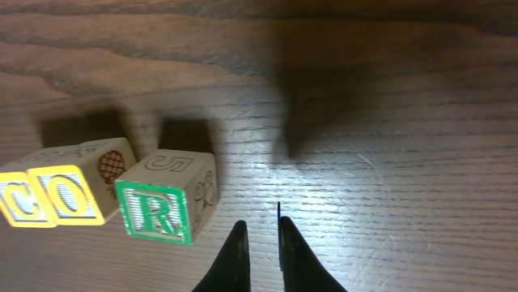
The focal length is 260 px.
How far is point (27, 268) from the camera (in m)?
0.199
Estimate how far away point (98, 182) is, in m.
0.109
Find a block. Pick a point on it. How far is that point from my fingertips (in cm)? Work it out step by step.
Where the fingertips would meet: at (256, 241), depth ≈ 9.5 cm
Block: at (166, 187), depth ≈ 9.6 cm
Forward = object depth − fingertip depth = 9.6 − 9.5 = 0.1 cm
Right of the fingertips ≈ -3.3 cm
Down from the fingertips ≈ -1.9 cm
Distance = √(forward² + right² + down²) = √(0.1² + (-3.3)² + (-1.9)²) = 3.8 cm
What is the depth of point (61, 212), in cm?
11.5
